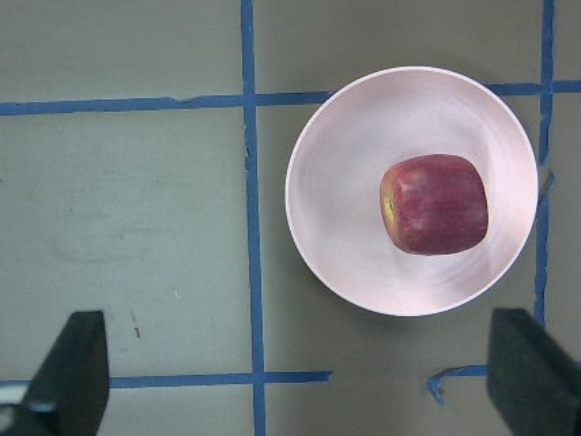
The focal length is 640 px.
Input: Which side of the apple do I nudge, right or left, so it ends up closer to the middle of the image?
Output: Right.
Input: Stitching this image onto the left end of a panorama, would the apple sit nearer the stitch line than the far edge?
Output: Yes.
